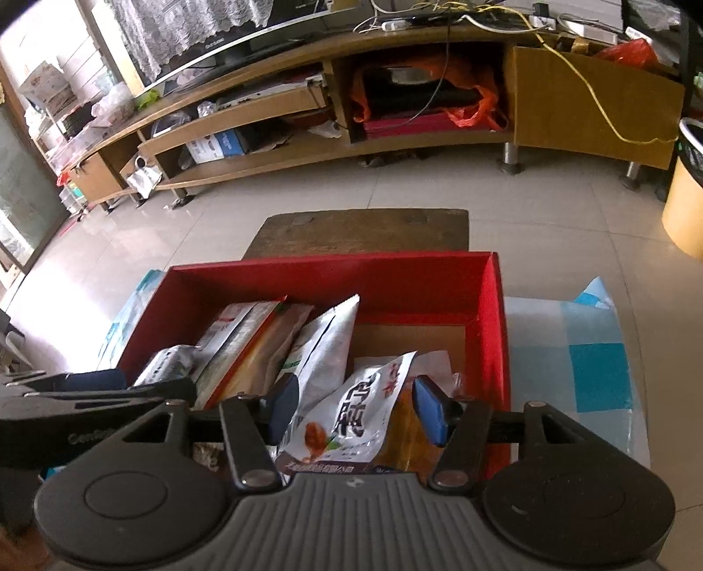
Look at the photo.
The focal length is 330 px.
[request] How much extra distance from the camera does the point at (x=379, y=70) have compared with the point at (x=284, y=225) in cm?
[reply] The depth gap between the point at (x=284, y=225) and the farther point at (x=379, y=70) is 21.8 centimetres.
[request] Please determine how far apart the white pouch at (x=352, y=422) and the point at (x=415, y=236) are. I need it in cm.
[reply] Between the white pouch at (x=352, y=422) and the point at (x=415, y=236), the distance is 24.2 centimetres.
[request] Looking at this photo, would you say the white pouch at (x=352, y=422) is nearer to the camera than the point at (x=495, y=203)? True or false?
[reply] True
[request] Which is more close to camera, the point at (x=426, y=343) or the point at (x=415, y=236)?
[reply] Out of the point at (x=426, y=343) and the point at (x=415, y=236), closest to the camera is the point at (x=426, y=343).
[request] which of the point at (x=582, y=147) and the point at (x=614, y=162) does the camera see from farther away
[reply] Between the point at (x=582, y=147) and the point at (x=614, y=162), the more distant from the lens is the point at (x=614, y=162).
